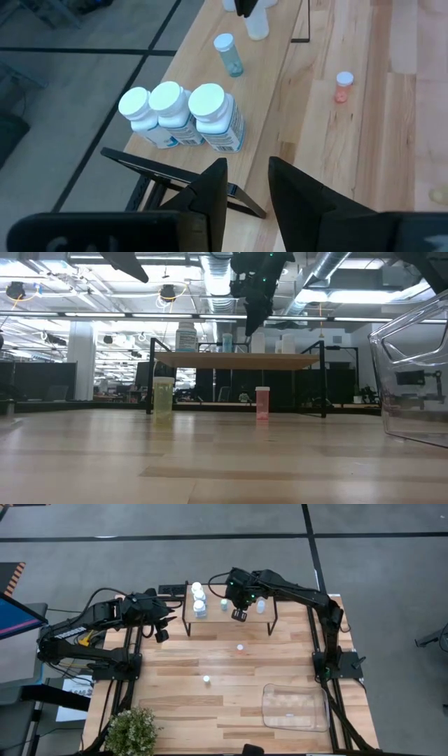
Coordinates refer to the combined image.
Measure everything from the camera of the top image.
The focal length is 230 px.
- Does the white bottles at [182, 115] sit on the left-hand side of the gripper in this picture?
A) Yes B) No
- A
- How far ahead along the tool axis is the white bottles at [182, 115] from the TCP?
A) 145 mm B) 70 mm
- A
